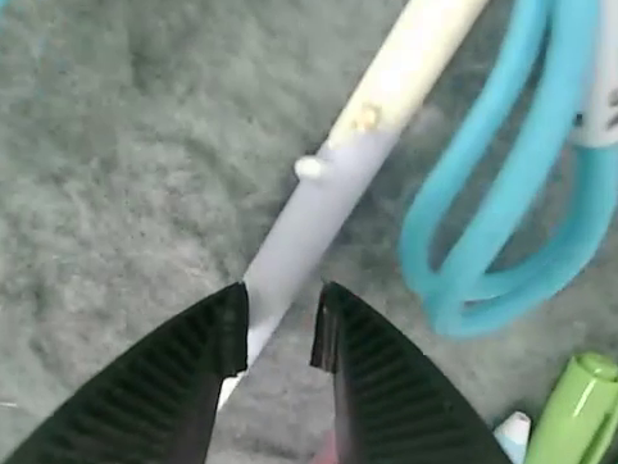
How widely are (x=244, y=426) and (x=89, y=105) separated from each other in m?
0.089

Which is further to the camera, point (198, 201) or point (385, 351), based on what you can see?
point (198, 201)

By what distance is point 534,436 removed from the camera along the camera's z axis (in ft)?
0.506

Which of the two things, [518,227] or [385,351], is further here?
[518,227]

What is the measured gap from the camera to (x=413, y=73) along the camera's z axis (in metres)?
0.118

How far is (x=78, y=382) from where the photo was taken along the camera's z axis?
14.5 cm

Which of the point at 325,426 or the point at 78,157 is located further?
the point at 325,426

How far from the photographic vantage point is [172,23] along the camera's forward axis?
0.116 meters

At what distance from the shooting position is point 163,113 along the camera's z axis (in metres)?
0.121

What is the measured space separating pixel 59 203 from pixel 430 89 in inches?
3.33

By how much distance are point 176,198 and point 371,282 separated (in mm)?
49

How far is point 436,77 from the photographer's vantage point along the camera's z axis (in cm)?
12.1

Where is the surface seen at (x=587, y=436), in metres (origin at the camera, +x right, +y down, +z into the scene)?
(0.066, 0.048, 0.145)

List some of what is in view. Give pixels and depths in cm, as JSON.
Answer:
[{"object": "pale pen", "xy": [422, 57], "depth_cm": 11.7}, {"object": "green-capped marker", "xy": [581, 410], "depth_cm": 14.4}]

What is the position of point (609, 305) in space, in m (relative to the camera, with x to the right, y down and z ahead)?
(0.069, 0.017, 0.140)

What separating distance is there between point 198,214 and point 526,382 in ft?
0.295

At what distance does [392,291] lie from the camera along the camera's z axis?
139 millimetres

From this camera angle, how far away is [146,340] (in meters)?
0.108
